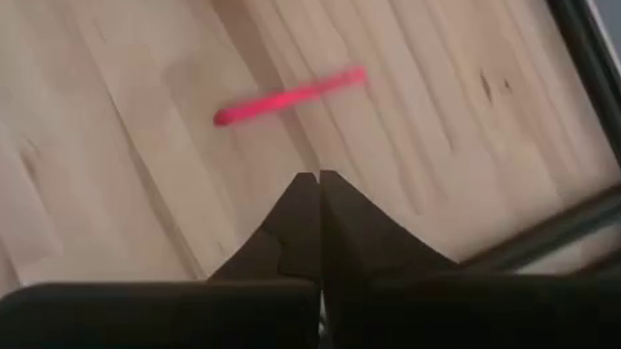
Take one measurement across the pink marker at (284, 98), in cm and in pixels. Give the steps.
Physical size ~ 13.8 cm
Edge pixels: (215, 120), (366, 74)
Apparent size = sqrt((366 - 215)**2 + (120 - 74)**2) = 158 px
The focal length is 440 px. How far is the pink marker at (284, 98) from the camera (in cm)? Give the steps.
Depth = focal length * physical size / apparent size = 440 * 13.8 / 158 = 38.4 cm
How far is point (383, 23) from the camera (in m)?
0.383
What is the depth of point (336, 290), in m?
0.080
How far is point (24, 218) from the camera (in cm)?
37.0
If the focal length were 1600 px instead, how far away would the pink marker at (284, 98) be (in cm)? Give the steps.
Depth = focal length * physical size / apparent size = 1600 * 13.8 / 158 = 139.7 cm
